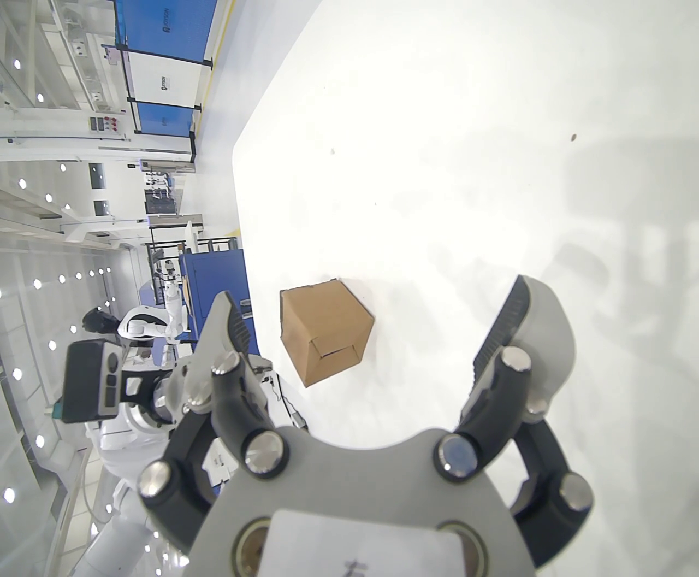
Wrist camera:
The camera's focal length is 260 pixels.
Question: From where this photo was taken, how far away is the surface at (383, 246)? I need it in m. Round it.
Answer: 0.28

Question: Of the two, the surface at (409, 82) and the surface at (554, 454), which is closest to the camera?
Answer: surface at (554, 454)

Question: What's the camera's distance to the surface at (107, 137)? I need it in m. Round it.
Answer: 4.04

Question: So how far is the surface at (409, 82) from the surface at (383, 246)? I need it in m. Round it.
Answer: 0.15

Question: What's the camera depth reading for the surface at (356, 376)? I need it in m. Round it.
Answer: 0.36

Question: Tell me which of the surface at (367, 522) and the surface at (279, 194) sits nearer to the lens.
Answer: surface at (367, 522)

